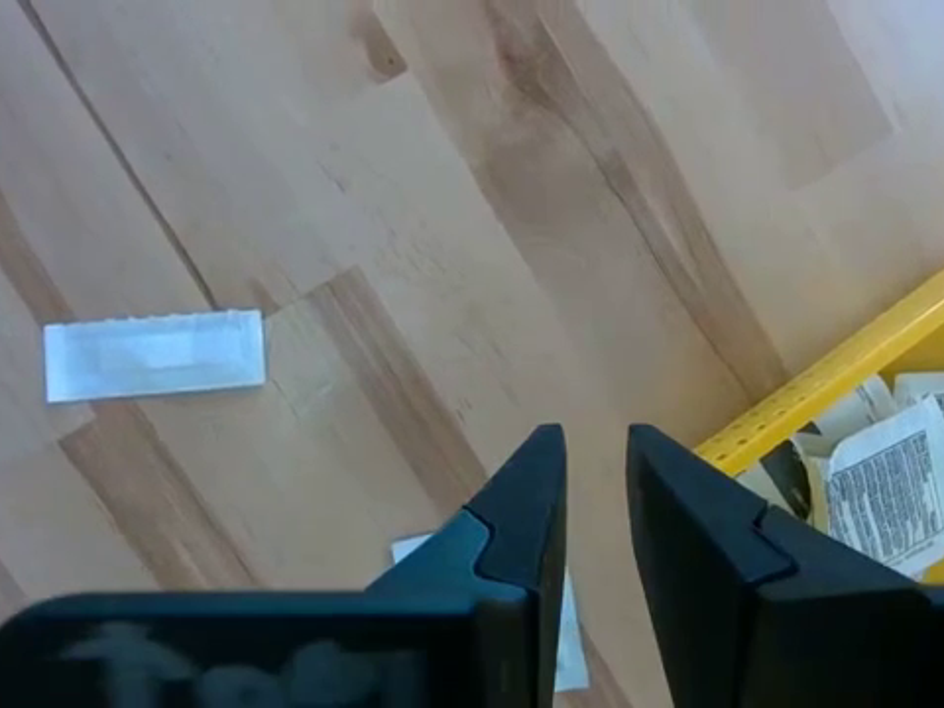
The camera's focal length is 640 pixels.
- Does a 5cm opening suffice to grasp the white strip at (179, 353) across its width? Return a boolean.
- True
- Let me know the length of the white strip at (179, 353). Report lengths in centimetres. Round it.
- Maybe 6cm.
